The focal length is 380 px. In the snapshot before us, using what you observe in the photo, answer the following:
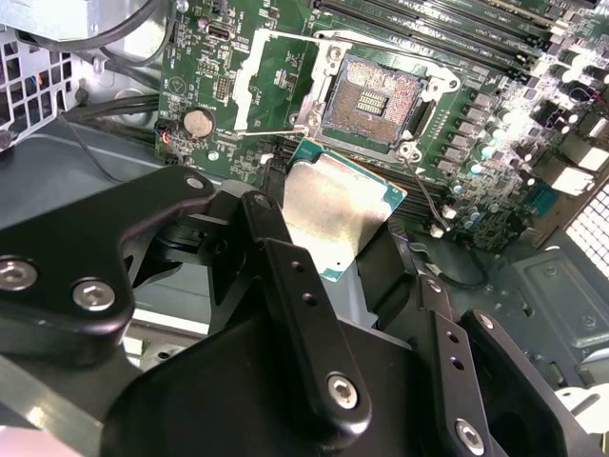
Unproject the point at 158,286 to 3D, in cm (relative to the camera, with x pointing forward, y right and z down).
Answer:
(19.4, -7.4, 3.1)

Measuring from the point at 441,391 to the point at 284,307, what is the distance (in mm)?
36

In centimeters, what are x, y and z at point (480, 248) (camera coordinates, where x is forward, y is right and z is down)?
(33.3, 15.7, 2.0)

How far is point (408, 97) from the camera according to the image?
0.259 metres

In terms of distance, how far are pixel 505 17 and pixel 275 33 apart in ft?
0.468

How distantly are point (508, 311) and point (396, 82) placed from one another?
181 millimetres

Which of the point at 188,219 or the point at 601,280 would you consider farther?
the point at 601,280

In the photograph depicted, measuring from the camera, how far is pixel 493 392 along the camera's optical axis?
9.9 centimetres

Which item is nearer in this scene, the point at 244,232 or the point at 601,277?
the point at 244,232

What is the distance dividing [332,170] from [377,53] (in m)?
0.140

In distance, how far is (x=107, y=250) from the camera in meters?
0.073

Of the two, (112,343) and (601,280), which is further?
(601,280)

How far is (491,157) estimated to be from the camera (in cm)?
28.5

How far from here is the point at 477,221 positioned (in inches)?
12.44

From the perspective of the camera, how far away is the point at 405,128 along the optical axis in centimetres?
27.2

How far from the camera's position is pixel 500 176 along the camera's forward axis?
0.295 metres

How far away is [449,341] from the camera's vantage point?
0.094m
